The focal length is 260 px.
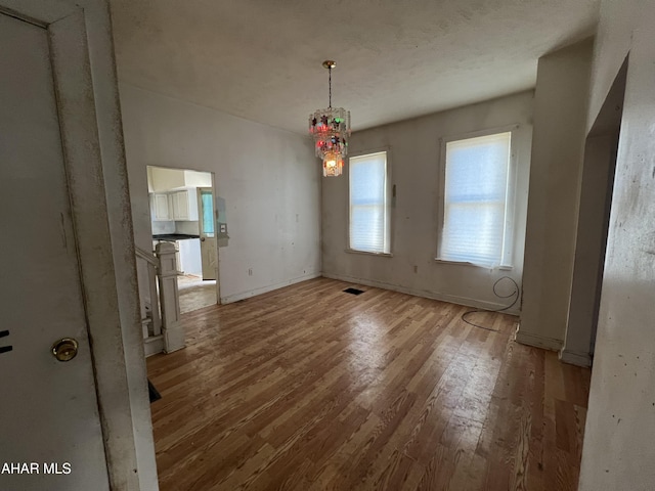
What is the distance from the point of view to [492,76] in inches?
111

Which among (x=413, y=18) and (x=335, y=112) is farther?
(x=335, y=112)

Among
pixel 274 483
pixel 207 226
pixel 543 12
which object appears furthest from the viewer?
pixel 207 226

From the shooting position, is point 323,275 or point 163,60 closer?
point 163,60

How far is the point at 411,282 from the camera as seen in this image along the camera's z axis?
4371mm

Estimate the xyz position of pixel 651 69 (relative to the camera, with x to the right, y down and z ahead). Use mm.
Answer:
(893, -487, 717)

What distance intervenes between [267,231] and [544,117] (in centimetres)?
391

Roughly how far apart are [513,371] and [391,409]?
125 centimetres

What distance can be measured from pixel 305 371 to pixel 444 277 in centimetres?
271

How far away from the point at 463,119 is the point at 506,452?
3761 millimetres

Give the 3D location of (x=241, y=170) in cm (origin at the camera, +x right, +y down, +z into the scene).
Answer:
(-136, -118, 408)

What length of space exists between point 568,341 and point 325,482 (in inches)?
97.5

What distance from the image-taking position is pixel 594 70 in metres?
2.05

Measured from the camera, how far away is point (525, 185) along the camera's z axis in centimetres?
325

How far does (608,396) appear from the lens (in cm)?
81

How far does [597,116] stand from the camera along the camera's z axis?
70.2 inches

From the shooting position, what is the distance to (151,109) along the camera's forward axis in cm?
310

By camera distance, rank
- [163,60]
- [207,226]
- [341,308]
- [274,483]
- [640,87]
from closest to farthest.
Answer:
[640,87] < [274,483] < [163,60] < [341,308] < [207,226]

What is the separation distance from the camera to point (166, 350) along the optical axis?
2.64m

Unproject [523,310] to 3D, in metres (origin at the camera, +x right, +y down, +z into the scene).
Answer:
(2.09, 0.69, 2.77)

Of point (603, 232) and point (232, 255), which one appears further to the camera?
point (232, 255)

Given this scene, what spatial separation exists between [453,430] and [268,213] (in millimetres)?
3846

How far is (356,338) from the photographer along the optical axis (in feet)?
9.59
